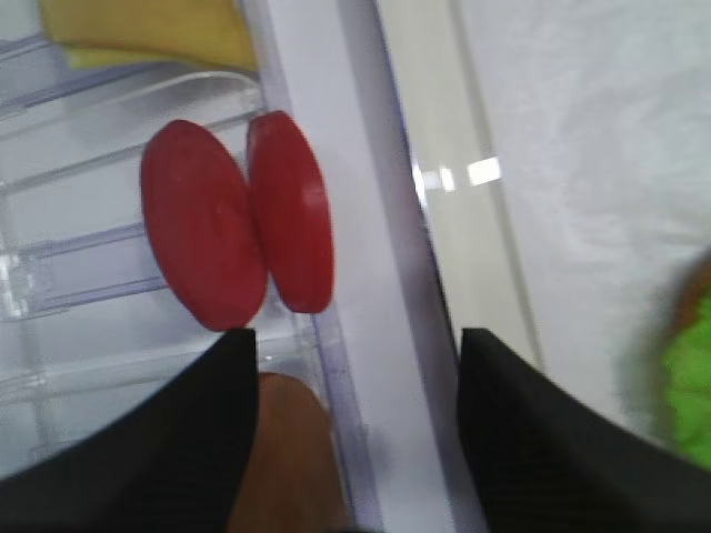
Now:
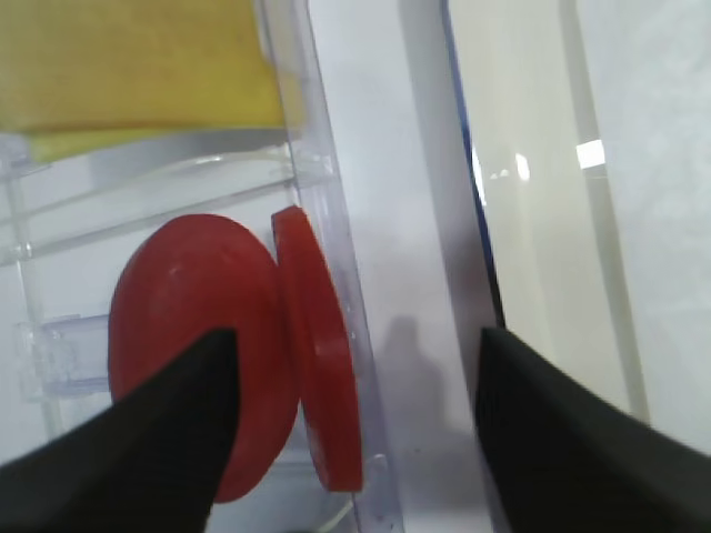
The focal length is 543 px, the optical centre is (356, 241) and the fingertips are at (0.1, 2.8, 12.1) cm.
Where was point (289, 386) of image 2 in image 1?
[260, 263]
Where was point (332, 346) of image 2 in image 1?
[316, 195]
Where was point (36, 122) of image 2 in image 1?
[75, 36]
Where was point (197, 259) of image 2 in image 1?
[194, 152]
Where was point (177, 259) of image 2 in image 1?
[182, 151]
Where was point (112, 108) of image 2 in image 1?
[128, 33]
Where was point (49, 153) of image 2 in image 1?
[78, 64]
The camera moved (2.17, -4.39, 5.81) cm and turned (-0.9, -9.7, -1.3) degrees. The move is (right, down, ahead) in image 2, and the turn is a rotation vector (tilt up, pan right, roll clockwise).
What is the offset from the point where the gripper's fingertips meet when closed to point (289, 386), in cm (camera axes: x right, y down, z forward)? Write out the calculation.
In image 1: (260, 263)
Lens distortion: small
Without the rotation = (260, 263) rotated by (0.9, 9.7, 1.3) degrees = (353, 253)
Shift in y = 253 - 386 = -133 px
Pixels from centre = 253 - 241 = 12 px
Depth = (focal length * move down - pixels from centre * move ahead) / shift = (543 * (-4.39) - 12 * 5.81) / (-133) = (-2383.77 - 69.72) / (-133) = -2453.49 / (-133) = 18.4 cm
Right of the camera = (x - centre x) * depth / focal length = (289 - 356) * 18.4 / 543 = -2.3 cm
Down from the camera = (y - centre y) * depth / focal length = (386 - 241) * 18.4 / 543 = 4.9 cm
Offset = (right, down, depth) - fingertips = (-2.3, 4.9, 18.4) - (0.1, 2.8, 12.1) = (-2.4, 2.1, 6.3) cm
Between the fingers? no
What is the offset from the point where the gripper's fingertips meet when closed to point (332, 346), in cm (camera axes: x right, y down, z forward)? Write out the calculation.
In image 1: (316, 195)
Lens distortion: small
Without the rotation = (316, 195) rotated by (0.9, 9.7, 1.3) degrees = (409, 186)
Shift in y = 186 - 346 = -160 px
Pixels from centre = 186 - 241 = -55 px
Depth = (focal length * move down - pixels from centre * move ahead) / shift = (543 * (-4.39) - (-55) * 5.81) / (-160) = (-2383.77 - (-319.55)) / (-160) = -2064.22 / (-160) = 12.9 cm
Right of the camera = (x - centre x) * depth / focal length = (332 - 356) * 12.9 / 543 = -0.6 cm
Down from the camera = (y - centre y) * depth / focal length = (346 - 241) * 12.9 / 543 = 2.5 cm
Offset = (right, down, depth) - fingertips = (-0.6, 2.5, 12.9) - (0.1, 2.8, 12.1) = (-0.7, -0.3, 0.8) cm
Between the fingers? maybe
